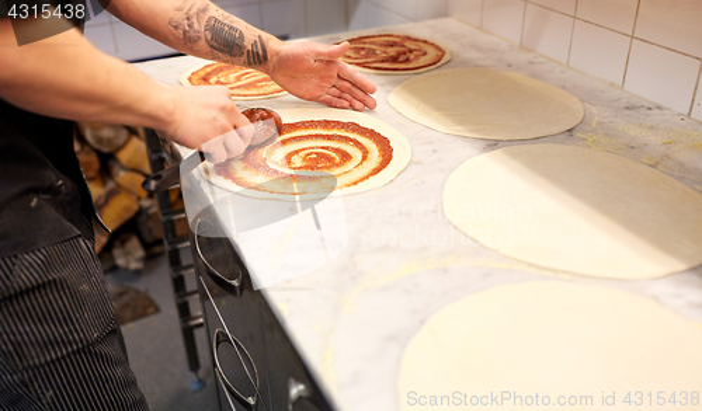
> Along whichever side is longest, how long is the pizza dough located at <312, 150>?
0.29 m.
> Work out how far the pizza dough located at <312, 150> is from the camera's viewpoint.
1.01 m.
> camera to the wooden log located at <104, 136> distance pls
1.72 m.
